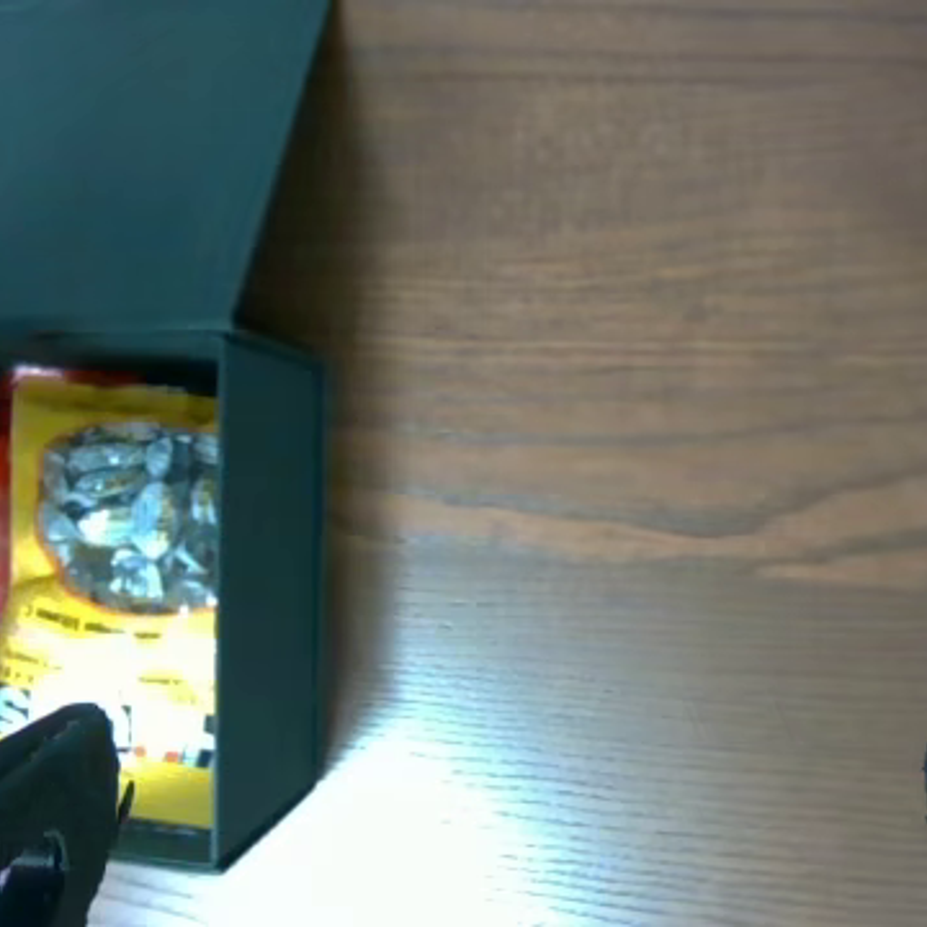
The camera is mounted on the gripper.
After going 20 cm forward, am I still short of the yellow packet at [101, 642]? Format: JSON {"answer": false}
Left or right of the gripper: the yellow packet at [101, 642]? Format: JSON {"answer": "left"}
